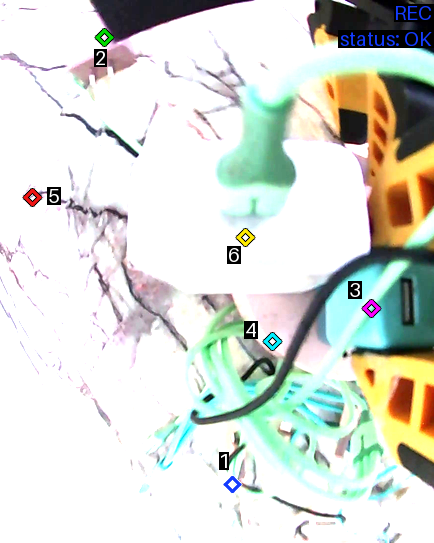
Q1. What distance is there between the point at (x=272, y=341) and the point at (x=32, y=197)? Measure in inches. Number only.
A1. 7.1

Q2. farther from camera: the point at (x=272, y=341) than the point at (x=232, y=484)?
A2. No

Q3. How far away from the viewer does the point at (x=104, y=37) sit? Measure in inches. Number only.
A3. 5.9

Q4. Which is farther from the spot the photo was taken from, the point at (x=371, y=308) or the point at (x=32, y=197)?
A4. point at (x=32, y=197)

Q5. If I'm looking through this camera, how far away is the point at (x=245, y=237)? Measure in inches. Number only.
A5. 3.1

